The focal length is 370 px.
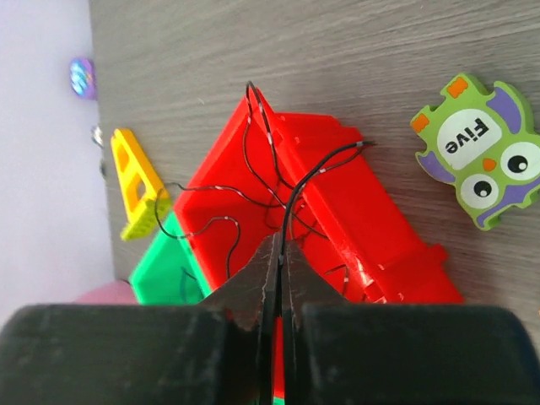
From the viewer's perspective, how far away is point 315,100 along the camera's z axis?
263 mm

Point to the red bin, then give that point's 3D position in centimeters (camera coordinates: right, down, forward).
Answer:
[366,211], at (5.1, 0.5, 19.2)

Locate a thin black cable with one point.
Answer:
[298,186]

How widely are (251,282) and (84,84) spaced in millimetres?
596

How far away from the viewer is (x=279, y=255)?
12.0 centimetres

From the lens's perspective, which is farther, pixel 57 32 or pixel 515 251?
pixel 57 32

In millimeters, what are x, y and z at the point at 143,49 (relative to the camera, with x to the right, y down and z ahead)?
(-150, -182, 439)

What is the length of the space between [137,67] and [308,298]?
0.449m

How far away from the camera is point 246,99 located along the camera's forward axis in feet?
0.655

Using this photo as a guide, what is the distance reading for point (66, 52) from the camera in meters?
0.588

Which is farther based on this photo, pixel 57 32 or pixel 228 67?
pixel 57 32

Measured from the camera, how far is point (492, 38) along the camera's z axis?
0.177 meters

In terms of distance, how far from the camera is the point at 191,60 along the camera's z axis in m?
0.368

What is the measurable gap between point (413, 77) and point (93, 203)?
0.593 meters

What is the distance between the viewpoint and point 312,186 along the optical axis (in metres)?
0.175

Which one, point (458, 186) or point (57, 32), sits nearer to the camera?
point (458, 186)

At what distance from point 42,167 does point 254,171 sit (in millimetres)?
484

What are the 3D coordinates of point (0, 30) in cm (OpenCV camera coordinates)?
(-38.0, -24.3, 53.0)

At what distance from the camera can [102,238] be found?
66.6 cm
